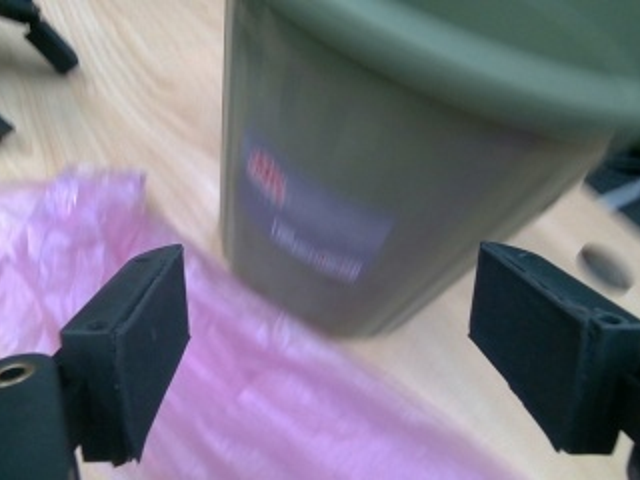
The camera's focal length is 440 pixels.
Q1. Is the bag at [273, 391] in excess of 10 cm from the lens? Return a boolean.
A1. true

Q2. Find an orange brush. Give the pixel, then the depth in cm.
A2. orange brush not visible

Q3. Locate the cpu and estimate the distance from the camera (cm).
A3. not in view

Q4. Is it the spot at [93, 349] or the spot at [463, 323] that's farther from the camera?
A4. the spot at [463, 323]

